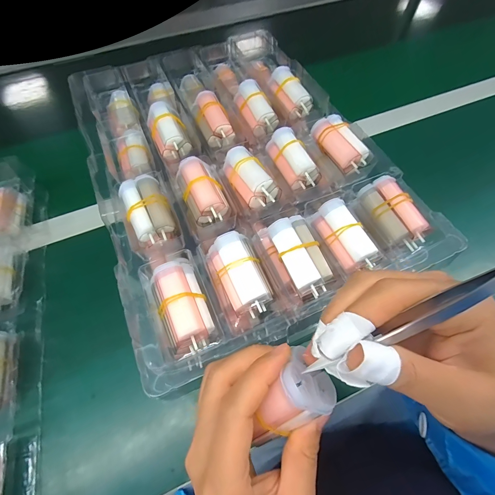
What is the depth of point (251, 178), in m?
0.259
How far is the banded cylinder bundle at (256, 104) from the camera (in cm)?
33.0
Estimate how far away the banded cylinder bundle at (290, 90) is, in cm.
33.9
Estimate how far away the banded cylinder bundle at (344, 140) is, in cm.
29.7
